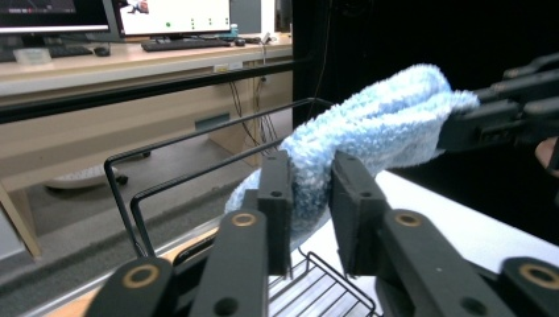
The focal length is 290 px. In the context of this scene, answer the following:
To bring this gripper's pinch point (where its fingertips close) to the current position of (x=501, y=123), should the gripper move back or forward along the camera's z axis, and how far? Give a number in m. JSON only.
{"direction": "forward", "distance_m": 0.044}

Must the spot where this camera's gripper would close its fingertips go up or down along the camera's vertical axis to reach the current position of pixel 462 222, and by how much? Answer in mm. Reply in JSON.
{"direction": "down", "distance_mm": 111}

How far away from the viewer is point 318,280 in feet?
1.35

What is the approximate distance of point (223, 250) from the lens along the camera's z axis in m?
0.06

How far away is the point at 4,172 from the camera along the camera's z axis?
3.386 feet

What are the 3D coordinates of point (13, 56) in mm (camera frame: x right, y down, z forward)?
(-991, -382, 1060)

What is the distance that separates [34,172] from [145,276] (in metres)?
1.39

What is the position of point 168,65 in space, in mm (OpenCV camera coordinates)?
(-485, -404, 1236)

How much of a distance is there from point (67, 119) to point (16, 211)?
0.40 m

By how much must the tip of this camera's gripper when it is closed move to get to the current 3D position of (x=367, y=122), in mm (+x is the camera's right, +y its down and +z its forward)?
(27, -23, 7)

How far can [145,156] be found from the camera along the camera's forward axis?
191.6 centimetres

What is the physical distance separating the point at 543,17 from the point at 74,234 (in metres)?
1.98

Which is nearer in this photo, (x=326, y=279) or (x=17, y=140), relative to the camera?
(x=326, y=279)

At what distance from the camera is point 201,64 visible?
1337 mm

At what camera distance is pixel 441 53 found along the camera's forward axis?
113.5cm

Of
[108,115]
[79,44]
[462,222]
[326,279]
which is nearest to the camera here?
[326,279]

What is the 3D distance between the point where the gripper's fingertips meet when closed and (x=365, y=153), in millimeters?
27

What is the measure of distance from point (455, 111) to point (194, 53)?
1.38 meters

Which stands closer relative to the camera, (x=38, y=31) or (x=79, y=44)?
(x=38, y=31)

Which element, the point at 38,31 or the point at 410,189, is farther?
the point at 38,31

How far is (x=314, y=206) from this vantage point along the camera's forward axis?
0.10 metres

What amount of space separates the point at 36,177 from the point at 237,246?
1.40m

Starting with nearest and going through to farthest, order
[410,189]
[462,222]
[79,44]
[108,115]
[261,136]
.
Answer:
[462,222] < [410,189] < [108,115] < [79,44] < [261,136]

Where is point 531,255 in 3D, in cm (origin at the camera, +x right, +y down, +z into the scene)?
(40.6, 15.6, 45.8)

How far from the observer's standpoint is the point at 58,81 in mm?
989

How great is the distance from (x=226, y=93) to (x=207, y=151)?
614 millimetres

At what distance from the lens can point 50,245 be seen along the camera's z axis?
49.35 inches
